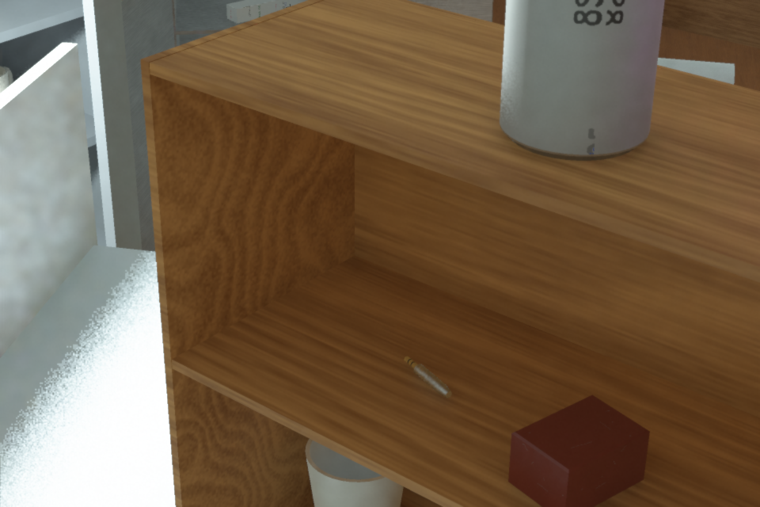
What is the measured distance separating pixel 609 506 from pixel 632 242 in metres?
0.169

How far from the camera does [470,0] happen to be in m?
3.057

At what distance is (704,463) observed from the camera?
2.497 ft

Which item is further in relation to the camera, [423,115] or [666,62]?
[666,62]

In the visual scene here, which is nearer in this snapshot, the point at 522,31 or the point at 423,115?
the point at 522,31

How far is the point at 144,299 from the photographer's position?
1.706m

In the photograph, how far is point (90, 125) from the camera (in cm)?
238.1

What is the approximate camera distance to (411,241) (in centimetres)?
93.2

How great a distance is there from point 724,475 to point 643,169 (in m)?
0.210

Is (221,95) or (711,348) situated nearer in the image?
(221,95)

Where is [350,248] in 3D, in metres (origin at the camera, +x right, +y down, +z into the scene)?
(-0.021, -0.004, 0.967)

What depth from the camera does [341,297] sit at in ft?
3.020

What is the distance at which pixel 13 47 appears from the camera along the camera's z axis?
248.9 centimetres

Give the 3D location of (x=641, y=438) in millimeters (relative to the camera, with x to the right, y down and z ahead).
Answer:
(141, 100, 728)

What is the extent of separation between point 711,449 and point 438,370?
172mm

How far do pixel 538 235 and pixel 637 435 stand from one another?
0.175 m

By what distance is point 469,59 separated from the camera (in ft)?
2.518

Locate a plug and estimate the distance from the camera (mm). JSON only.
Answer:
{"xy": [429, 378], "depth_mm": 824}
